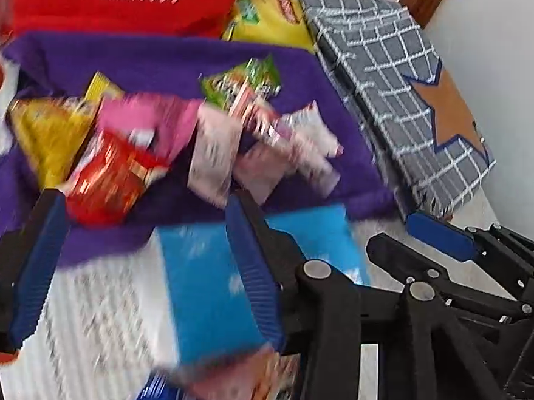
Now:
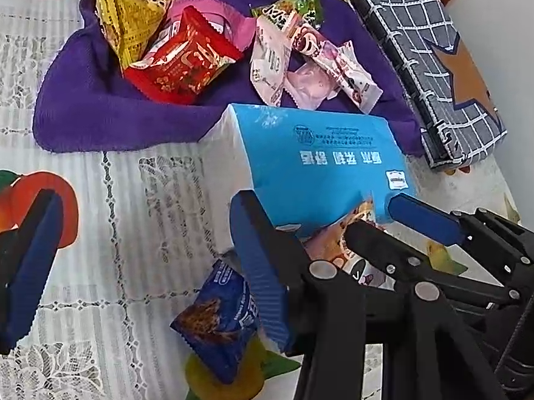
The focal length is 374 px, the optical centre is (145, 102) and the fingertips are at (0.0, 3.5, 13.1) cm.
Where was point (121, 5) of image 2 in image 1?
[36, 131]
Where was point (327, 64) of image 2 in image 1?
[280, 145]
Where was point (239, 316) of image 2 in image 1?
out of view
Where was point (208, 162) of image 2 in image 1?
[142, 278]
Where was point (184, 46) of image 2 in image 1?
[106, 168]
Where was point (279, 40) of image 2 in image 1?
[224, 126]
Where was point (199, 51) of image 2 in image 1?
[124, 170]
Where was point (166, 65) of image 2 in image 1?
[89, 190]
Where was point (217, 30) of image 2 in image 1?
[143, 144]
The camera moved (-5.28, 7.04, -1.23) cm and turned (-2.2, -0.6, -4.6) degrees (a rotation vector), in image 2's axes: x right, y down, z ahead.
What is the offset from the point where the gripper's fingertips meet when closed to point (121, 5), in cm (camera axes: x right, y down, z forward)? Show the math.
Same point in image 1: (36, 131)
Lens distortion: small
Corrected for the turn = (36, 131) rotated by (2.2, 0.6, 4.6) degrees = (39, 108)
Shift in y = 108 − 5 = 103 px
Pixels from centre = 108 − 102 = 6 px
Depth = (focal length × move down − pixels from centre × move ahead) / shift = (374 × 7.04 − 6 × (-1.23)) / 103 = (2632.96 − (-7.38)) / 103 = 2640.34 / 103 = 25.6 cm
Right of the camera ≈ -1.7 cm
Down from the camera ≈ -6.9 cm
Offset = (right, down, depth) − fingertips = (-1.7, -6.9, 25.6) − (0.0, 3.5, 13.1) = (-1.7, -10.4, 12.5) cm
Between the fingers? no
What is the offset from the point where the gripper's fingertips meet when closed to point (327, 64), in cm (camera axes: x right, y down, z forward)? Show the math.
Same point in image 1: (280, 145)
Lens distortion: too large to triangulate
Depth by eye ≈ 31.9 cm
Right of the camera ≈ 16.9 cm
Down from the camera ≈ -3.6 cm
Offset = (right, down, depth) − fingertips = (16.9, -3.6, 31.9) − (0.0, 3.5, 13.1) = (16.9, -7.1, 18.8) cm
Between the fingers? no
